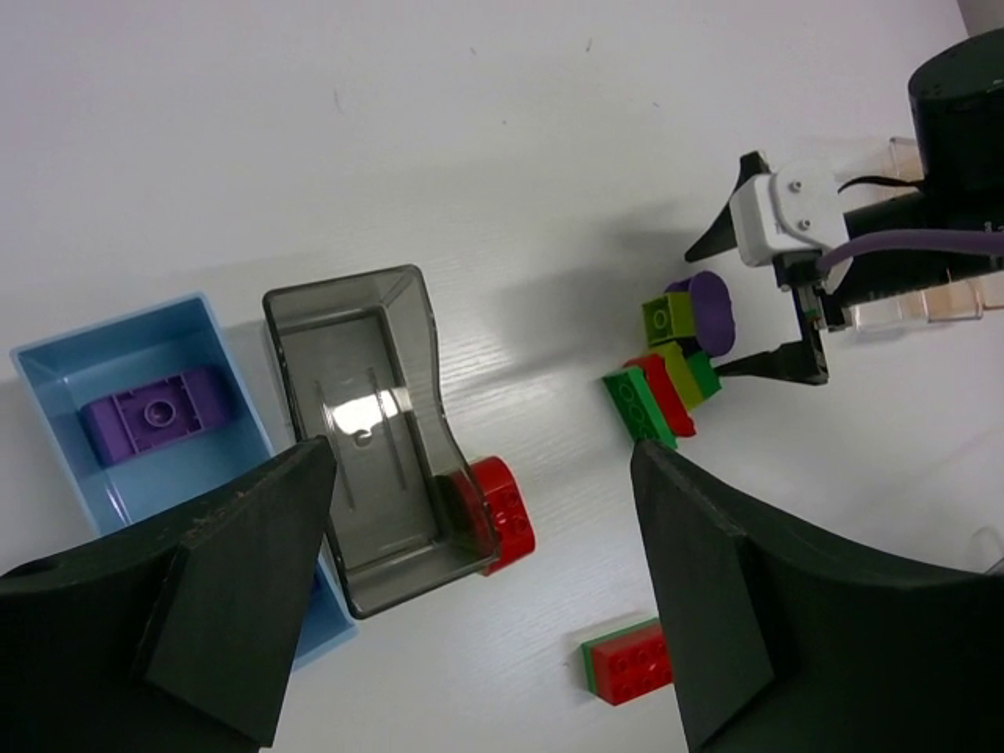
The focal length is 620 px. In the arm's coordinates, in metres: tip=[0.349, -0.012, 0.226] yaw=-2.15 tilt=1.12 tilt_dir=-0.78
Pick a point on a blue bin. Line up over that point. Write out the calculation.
Blue bin: at (79, 367)
Where the gripper would land: (346, 484)
Error right in the picture ~ -0.133 m
Error up in the picture ~ 0.053 m
Picture right, in the arm's axes = (cos(yaw), sin(yaw)) = (cos(-2.15), sin(-2.15)) = (-0.547, -0.837)
Picture up, in the arm's axes = (-sin(yaw), cos(yaw)) = (0.837, -0.547)
Move = error right * picture right + error up * picture up = -0.133 * (-0.547, -0.837) + 0.053 * (0.837, -0.547) = (0.117, 0.082) m
Target = tip + move = (0.349, -0.012) + (0.117, 0.082) = (0.466, 0.070) m
Length of the move = sqrt(0.117**2 + 0.082**2) = 0.143 m
Lined up already (within 0.02 m)? 0.143 >= 0.02, so no
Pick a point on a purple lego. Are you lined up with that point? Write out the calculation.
Purple lego: at (130, 422)
Where the gripper would land: (346, 484)
Error right in the picture ~ -0.107 m
Error up in the picture ~ 0.027 m
Picture right, in the arm's axes = (cos(yaw), sin(yaw)) = (cos(-2.15), sin(-2.15)) = (-0.547, -0.837)
Picture up, in the arm's axes = (-sin(yaw), cos(yaw)) = (0.837, -0.547)
Move = error right * picture right + error up * picture up = -0.107 * (-0.547, -0.837) + 0.027 * (0.837, -0.547) = (0.081, 0.075) m
Target = tip + move = (0.349, -0.012) + (0.081, 0.075) = (0.430, 0.063) m
Length of the move = sqrt(0.081**2 + 0.075**2) = 0.110 m
Lined up (within 0.02 m)? 0.110 >= 0.02, so no
